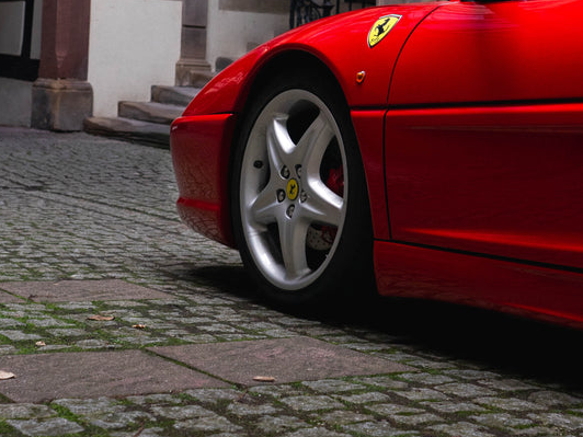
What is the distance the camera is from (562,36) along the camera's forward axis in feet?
9.87

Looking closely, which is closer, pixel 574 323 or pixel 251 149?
pixel 574 323

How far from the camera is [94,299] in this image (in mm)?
4033

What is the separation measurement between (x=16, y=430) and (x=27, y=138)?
10170 mm

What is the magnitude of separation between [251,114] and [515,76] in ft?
3.92

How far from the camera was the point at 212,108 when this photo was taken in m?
4.29

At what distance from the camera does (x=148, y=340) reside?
3.45m

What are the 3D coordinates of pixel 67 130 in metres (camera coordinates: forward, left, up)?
(13.59, 2.27, 0.89)

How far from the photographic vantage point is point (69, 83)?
535 inches

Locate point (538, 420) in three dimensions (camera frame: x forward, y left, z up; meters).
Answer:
(2.84, -0.52, -0.42)

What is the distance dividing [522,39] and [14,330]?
149 centimetres

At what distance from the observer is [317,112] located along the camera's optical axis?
3884 mm

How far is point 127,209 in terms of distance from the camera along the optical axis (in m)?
6.93

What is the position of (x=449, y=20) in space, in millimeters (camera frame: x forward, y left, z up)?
(3395, -405, 507)

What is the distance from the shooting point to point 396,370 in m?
3.24

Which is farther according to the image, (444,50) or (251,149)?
(251,149)

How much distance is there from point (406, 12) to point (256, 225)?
881 millimetres

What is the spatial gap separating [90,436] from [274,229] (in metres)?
1.68

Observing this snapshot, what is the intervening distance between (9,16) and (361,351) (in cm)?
1232

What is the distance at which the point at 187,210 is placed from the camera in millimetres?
4469
